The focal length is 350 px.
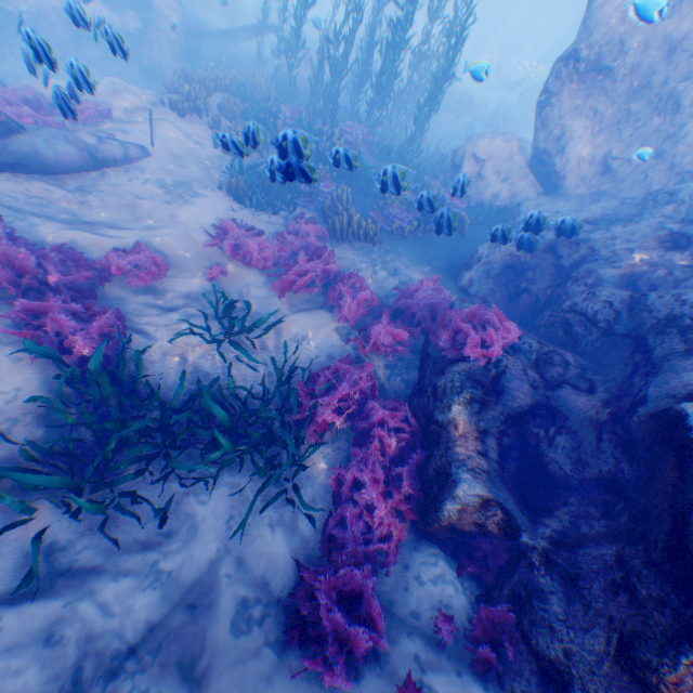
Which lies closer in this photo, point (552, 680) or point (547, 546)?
point (552, 680)

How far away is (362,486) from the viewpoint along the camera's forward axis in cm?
520

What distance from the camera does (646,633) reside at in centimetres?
306

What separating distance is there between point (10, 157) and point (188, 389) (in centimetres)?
705

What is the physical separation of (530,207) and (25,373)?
13.4m

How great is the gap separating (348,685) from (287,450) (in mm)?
2815

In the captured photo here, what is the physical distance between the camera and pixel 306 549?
4770mm

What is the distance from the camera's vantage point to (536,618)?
373 centimetres

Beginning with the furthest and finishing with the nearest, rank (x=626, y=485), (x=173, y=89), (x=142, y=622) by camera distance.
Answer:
1. (x=173, y=89)
2. (x=626, y=485)
3. (x=142, y=622)

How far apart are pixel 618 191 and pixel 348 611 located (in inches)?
554

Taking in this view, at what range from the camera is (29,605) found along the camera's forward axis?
3.58 metres

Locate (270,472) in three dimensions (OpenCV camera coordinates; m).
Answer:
(-1.17, 1.94, 5.33)

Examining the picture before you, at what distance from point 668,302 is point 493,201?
818cm

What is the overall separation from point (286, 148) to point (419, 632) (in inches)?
291

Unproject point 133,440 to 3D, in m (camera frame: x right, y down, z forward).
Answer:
(-2.81, 1.24, 4.57)

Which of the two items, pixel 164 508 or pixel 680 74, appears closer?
pixel 164 508

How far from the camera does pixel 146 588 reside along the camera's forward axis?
4.02 metres

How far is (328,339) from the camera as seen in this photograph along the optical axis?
7125mm

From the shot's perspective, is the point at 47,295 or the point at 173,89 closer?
the point at 47,295

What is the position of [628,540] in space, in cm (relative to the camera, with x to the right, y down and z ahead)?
(309, 213, 379)

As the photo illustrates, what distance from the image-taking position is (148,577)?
13.4ft

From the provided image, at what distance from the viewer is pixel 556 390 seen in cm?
573

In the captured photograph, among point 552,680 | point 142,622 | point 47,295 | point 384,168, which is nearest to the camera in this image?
point 552,680
